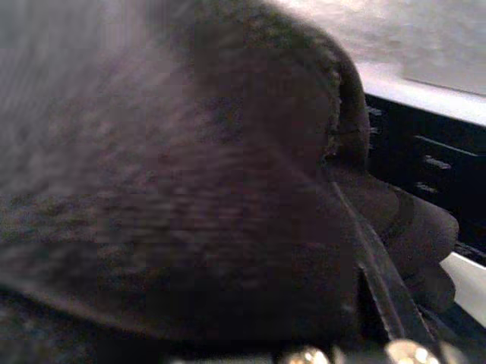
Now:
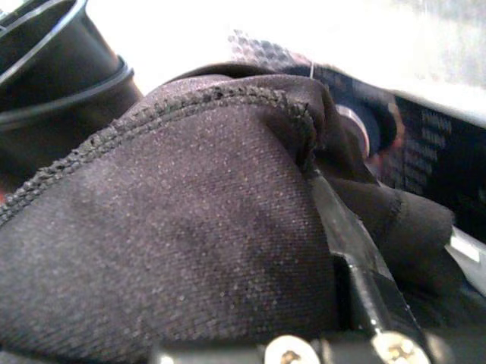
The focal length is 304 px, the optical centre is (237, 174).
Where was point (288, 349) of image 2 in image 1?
moved
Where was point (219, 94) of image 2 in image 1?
moved
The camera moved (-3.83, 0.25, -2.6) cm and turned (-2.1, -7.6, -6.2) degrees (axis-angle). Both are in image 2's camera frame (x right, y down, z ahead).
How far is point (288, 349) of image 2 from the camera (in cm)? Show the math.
Match in image 1: it moved, so can't triangulate
Estimated depth ≈ 5.4 cm
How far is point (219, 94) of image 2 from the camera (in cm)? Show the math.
Match in image 1: it moved, so can't triangulate
Estimated depth ≈ 6.3 cm
